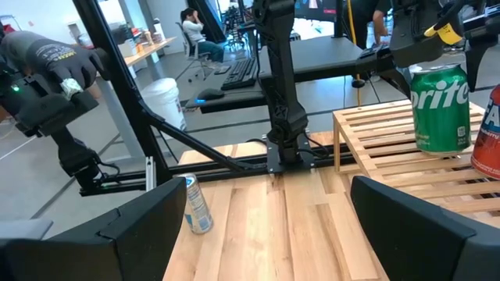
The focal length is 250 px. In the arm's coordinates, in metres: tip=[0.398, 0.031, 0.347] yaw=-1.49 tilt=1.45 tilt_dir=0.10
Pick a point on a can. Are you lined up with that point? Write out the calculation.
Can: pixel (440, 109)
Spot straight below the gripper: below the picture
Error right in the picture ≈ 0.239 m
Error up in the picture ≈ 0.237 m
Picture right, in the arm's axes = (cos(yaw), sin(yaw)) = (cos(-1.49), sin(-1.49)) = (0.081, -0.997)
Picture up, in the arm's axes = (-sin(yaw), cos(yaw)) = (0.997, 0.081)
Move = error right × picture right + error up × picture up = 0.239 × (0.081, -0.997) + 0.237 × (0.997, 0.081) = (0.256, -0.219) m
Goal = tip + move = (0.398, 0.031) + (0.256, -0.219) = (0.654, -0.188) m
Distance to move = √(0.256² + (-0.219)²) = 0.337 m
Lined up (within 0.02 m)? 0.337 ≥ 0.02, so no
